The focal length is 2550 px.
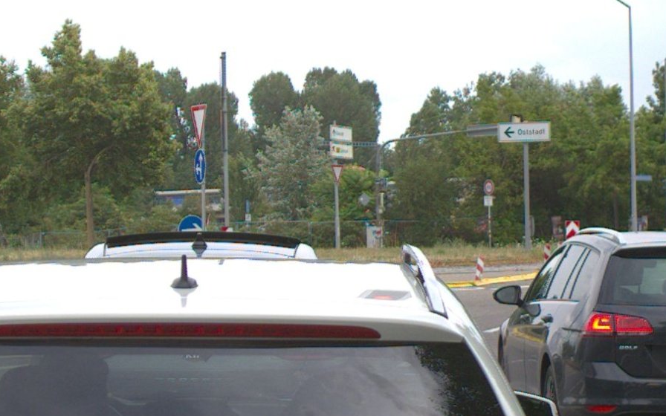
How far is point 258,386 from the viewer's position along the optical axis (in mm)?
4382

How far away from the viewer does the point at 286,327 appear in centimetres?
473

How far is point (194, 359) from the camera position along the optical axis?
4.59m

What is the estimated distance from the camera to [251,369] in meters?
4.55

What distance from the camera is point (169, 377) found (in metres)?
4.45

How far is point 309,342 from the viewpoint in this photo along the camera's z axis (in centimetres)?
453
